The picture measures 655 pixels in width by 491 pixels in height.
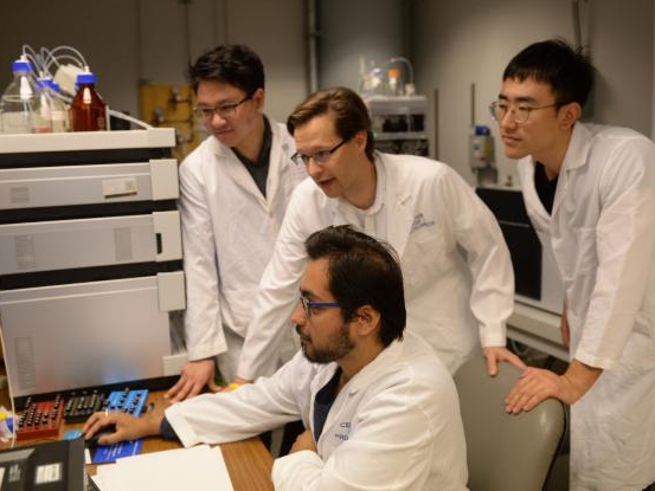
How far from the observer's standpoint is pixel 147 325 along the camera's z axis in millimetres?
1523

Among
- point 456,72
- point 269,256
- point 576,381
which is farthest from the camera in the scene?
point 456,72

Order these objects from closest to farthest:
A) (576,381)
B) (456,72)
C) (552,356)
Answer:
(576,381)
(552,356)
(456,72)

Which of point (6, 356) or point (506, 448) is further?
point (6, 356)

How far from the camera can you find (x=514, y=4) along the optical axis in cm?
400

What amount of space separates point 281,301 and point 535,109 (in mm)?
771

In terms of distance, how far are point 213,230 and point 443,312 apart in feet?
2.13

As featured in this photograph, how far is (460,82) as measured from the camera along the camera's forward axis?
181 inches

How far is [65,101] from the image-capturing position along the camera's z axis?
1670 mm

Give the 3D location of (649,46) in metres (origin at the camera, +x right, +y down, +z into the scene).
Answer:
(1.60, -0.99, 3.17)

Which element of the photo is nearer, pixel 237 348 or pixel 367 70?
pixel 237 348

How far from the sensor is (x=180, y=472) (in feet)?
3.93

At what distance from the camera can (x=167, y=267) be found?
1525 mm

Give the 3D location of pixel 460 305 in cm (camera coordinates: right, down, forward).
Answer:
(34, 15, 163)

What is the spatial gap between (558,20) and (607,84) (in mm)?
533

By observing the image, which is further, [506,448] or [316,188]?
[316,188]

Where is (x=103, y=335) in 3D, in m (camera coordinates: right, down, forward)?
(-0.53, 0.21, 1.48)

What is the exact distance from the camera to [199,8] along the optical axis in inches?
186

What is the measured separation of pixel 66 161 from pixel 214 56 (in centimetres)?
46

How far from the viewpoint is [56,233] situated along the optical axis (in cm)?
141

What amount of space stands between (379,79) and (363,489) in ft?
11.5

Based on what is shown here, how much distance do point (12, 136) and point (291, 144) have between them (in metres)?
0.75

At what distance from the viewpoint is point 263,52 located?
493 cm
